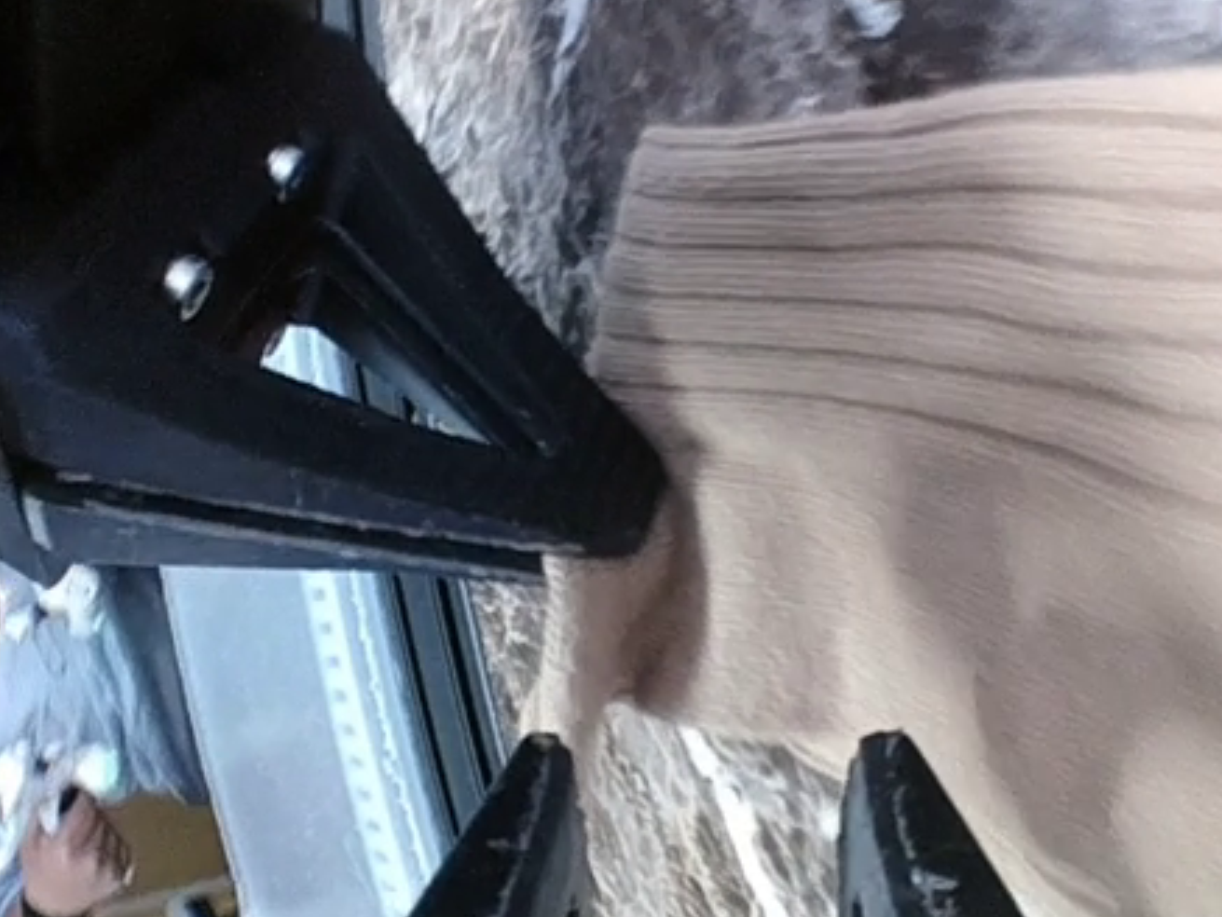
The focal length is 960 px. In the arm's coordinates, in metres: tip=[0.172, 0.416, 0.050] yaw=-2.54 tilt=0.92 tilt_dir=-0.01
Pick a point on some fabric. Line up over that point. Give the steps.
Fabric: pixel (1139, 437)
Going straight down, the gripper lands at: (950, 682)
Error right in the picture ≈ 0.020 m
Error up in the picture ≈ 0.030 m
Picture right, in the arm's axes = (cos(yaw), sin(yaw)) = (cos(-2.54), sin(-2.54)) = (-0.824, -0.566)
Picture up, in the arm's axes = (-sin(yaw), cos(yaw)) = (0.566, -0.824)
Move = error right · picture right + error up · picture up = 0.020 · (-0.824, -0.566) + 0.030 · (0.566, -0.824) = (0.001, -0.036) m
Goal = tip + move = (0.172, 0.416) + (0.001, -0.036) = (0.173, 0.380) m
Distance to move = √(0.001² + (-0.036)²) = 0.036 m
Lined up to begin with (within 0.02 m)? 0.036 ≥ 0.02, so no
